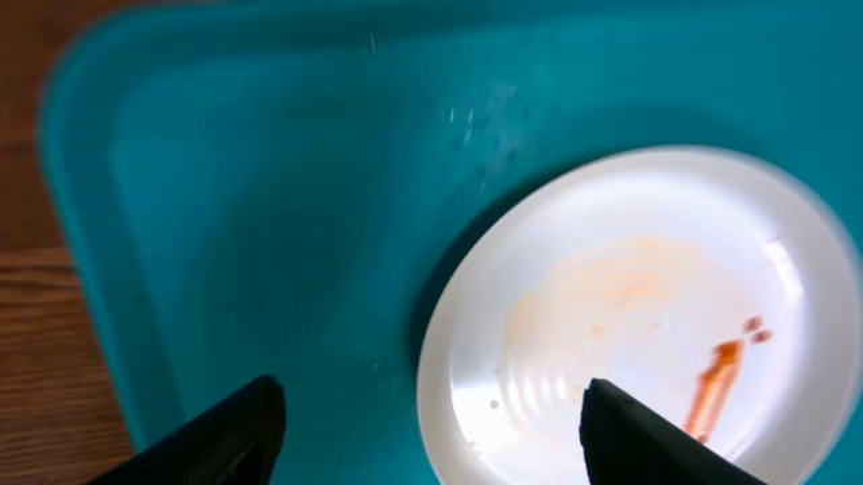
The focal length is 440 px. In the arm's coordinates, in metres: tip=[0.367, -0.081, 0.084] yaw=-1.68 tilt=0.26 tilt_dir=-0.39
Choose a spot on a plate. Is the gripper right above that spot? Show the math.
Plate: pixel (672, 257)
Spot straight below the gripper: (415, 279)
Gap right in the picture ≈ 0.112 m
Gap up in the picture ≈ 0.009 m
Picture right, in the arm's axes = (cos(yaw), sin(yaw)) = (cos(-1.68), sin(-1.68)) = (-0.109, -0.994)
Picture up, in the arm's axes = (-sin(yaw), cos(yaw)) = (0.994, -0.109)
Move = gap right · picture right + gap up · picture up = 0.112 · (-0.109, -0.994) + 0.009 · (0.994, -0.109) = (-0.003, -0.112) m
Goal = tip + move = (0.367, -0.081) + (-0.003, -0.112) = (0.364, -0.193) m
Distance to move = √((-0.003)² + (-0.112)²) = 0.112 m
Lined up (within 0.02 m)? 0.112 ≥ 0.02, so no
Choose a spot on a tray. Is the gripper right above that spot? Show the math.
Tray: pixel (294, 146)
Spot straight below the gripper: (415, 279)
Gap right in the picture ≈ -0.047 m
Gap up in the picture ≈ 0.054 m
Picture right, in the arm's axes = (cos(yaw), sin(yaw)) = (cos(-1.68), sin(-1.68)) = (-0.109, -0.994)
Picture up, in the arm's axes = (-sin(yaw), cos(yaw)) = (0.994, -0.109)
Move = gap right · picture right + gap up · picture up = -0.047 · (-0.109, -0.994) + 0.054 · (0.994, -0.109) = (0.059, 0.041) m
Goal = tip + move = (0.367, -0.081) + (0.059, 0.041) = (0.426, -0.040) m
Distance to move = √(0.059² + 0.041²) = 0.072 m
Lined up (within 0.02 m)? 0.072 ≥ 0.02, so no
